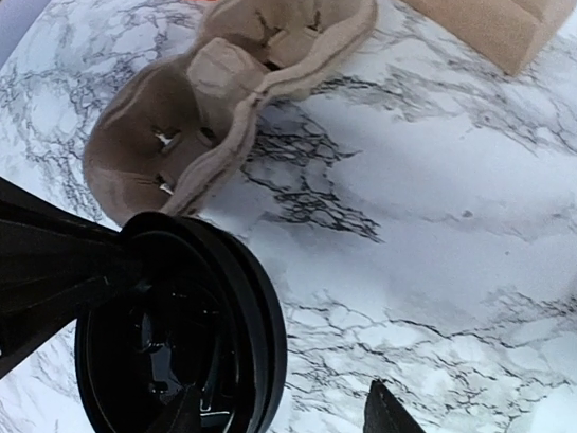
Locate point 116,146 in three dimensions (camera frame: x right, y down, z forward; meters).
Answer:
(-0.115, -0.047, 0.224)

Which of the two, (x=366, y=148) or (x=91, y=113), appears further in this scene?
(x=91, y=113)

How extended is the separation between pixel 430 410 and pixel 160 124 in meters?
0.25

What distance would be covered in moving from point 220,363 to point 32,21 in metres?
0.62

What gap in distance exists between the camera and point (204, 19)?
218 mm

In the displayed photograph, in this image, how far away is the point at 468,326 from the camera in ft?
0.60

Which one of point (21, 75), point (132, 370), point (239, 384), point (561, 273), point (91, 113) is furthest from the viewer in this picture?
point (21, 75)

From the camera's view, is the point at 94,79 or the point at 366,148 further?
the point at 94,79

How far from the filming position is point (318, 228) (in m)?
0.22

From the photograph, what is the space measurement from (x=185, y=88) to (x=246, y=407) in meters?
0.20

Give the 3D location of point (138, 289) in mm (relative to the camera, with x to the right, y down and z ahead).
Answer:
(-57, 28, 129)

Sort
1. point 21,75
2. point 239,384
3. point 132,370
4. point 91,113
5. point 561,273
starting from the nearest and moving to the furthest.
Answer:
point 239,384 → point 132,370 → point 561,273 → point 91,113 → point 21,75

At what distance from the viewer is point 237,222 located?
0.757 feet

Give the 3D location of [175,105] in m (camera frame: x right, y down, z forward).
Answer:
(-0.077, -0.076, 0.234)

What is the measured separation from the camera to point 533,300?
17.6 cm

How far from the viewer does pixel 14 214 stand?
0.09 m

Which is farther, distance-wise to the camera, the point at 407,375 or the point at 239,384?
the point at 407,375

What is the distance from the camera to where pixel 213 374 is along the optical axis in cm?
11.5

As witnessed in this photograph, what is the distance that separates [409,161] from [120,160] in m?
0.19

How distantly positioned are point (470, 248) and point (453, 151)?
0.06 metres

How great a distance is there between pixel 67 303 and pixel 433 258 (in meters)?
0.18

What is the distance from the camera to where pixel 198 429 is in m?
0.08

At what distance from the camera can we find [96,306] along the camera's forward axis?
11.9cm
